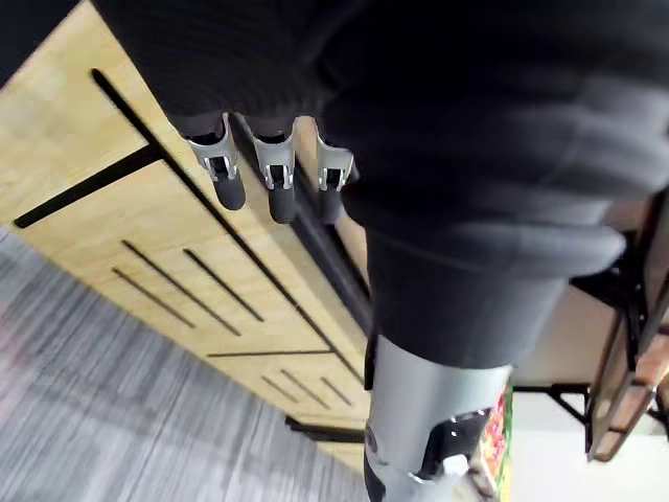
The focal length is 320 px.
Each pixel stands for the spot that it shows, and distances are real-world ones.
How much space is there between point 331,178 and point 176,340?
80.6cm

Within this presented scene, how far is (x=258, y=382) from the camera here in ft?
3.009

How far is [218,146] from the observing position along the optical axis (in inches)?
5.54

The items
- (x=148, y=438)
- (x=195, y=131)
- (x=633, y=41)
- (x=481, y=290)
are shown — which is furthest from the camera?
(x=148, y=438)

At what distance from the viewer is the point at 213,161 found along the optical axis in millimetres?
151

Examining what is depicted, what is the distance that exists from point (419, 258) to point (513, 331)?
0.028 metres

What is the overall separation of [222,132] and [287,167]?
0.154ft

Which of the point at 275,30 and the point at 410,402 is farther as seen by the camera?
the point at 410,402

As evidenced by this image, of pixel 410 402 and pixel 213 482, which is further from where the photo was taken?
pixel 213 482

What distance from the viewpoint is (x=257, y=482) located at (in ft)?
3.127

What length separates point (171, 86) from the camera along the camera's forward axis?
0.263ft

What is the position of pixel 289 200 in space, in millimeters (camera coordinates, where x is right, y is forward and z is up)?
(-34, 203, 39)

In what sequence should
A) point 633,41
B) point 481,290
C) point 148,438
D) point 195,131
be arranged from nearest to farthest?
point 633,41 < point 481,290 < point 195,131 < point 148,438

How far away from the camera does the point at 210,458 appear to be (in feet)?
2.785

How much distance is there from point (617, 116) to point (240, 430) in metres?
1.081

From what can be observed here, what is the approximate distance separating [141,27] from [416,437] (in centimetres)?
12.0

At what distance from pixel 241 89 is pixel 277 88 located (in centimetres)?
1.1

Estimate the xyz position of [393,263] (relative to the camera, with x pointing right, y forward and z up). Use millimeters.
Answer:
(11, 68, 0)

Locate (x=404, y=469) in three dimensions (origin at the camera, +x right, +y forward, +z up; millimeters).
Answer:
(20, 101, -66)

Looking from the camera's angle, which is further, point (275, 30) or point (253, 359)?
point (253, 359)

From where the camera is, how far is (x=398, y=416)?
0.296 feet

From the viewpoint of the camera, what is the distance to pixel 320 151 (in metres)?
0.155

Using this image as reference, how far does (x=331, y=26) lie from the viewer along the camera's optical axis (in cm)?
5.3
